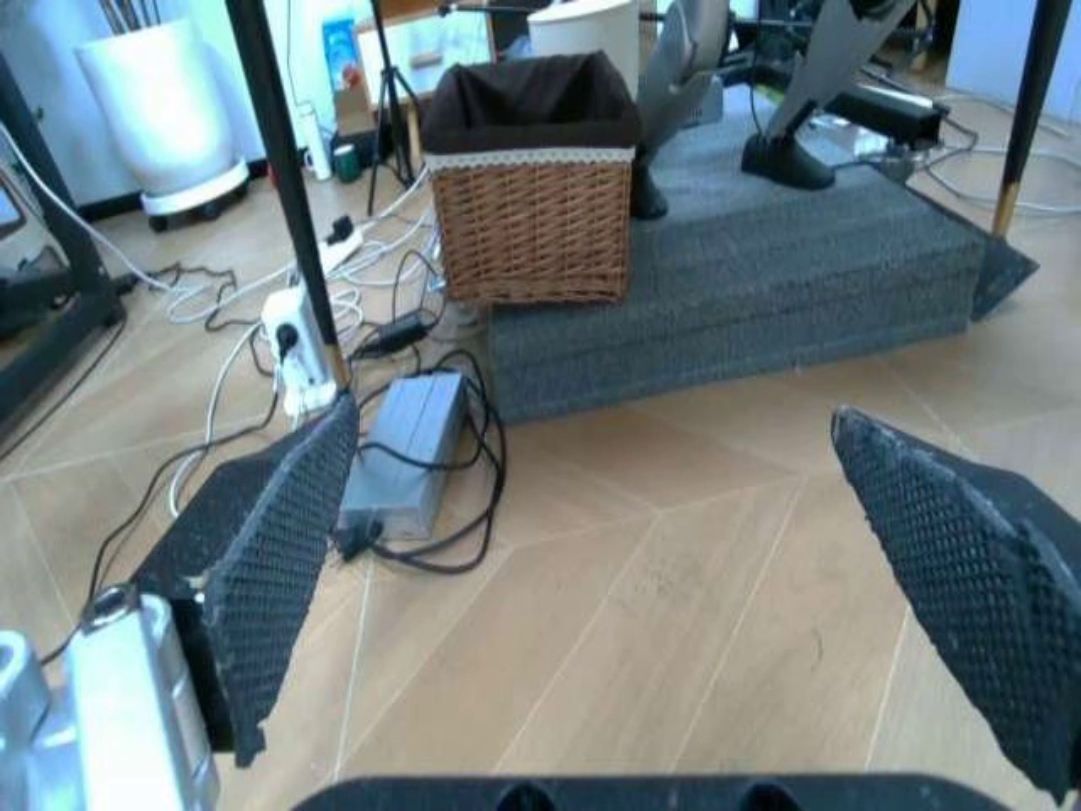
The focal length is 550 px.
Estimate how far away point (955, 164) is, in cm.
131.4
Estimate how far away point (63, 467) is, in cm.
107.4
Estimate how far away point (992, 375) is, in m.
0.81
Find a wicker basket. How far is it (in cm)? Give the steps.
Pixel: (534, 232)
Endpoints: (441, 229), (627, 225)
Apparent size = sqrt((627 - 441)^2 + (229 - 225)^2) = 186 px
Actual size ≈ 28.7 cm
Distance from the camera = focal length * actual size / apparent size = 550 * 28.7 / 186 = 84.9 cm
